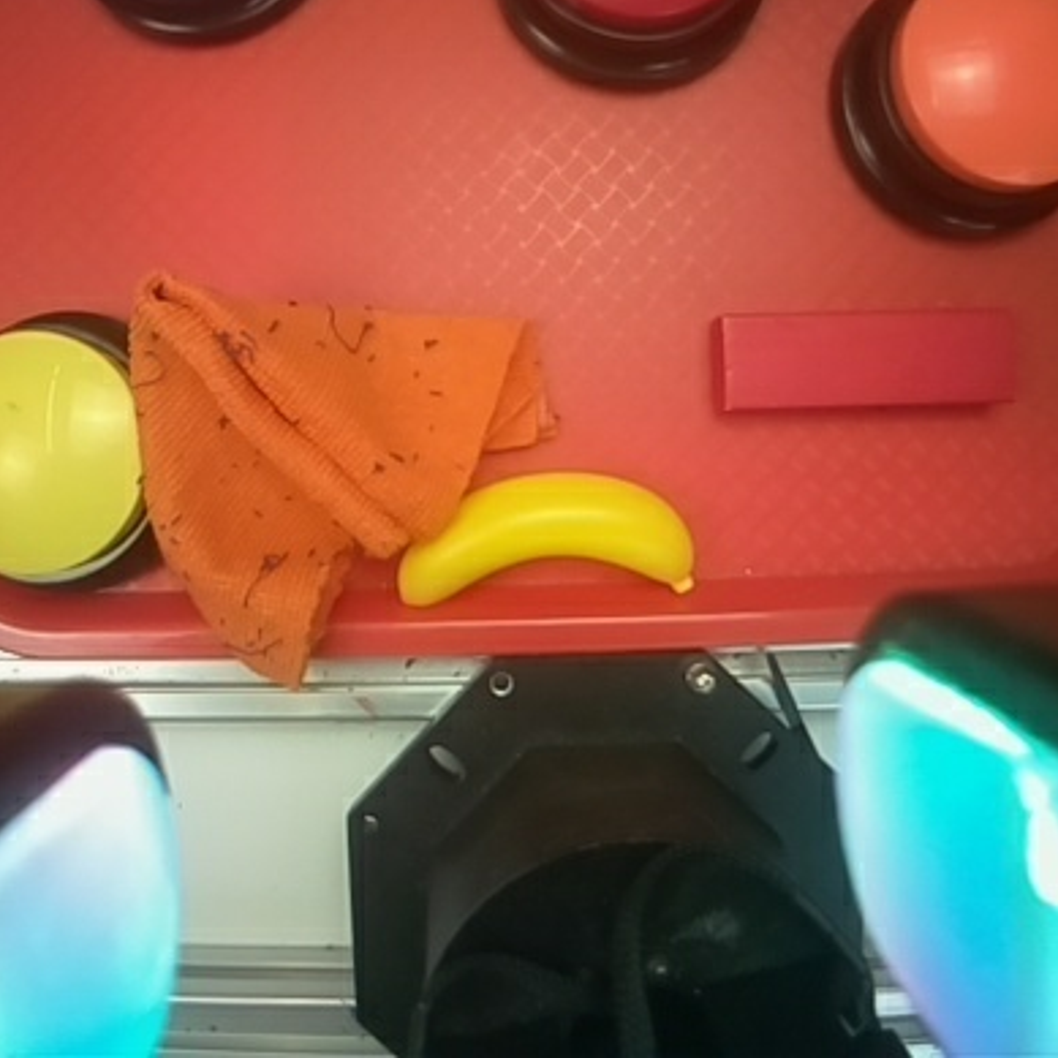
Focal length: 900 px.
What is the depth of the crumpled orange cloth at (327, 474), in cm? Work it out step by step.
Actual span ~ 10.8 cm
Edges: (301, 678), (349, 311)
Apparent span = sqrt((349 - 301)**2 + (678 - 311)**2) = 370 px
Depth = focal length * actual span / apparent span = 900 * 10.8 / 370 = 26.3 cm
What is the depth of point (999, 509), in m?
0.287
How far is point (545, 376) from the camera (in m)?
0.283
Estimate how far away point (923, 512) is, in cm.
28.6
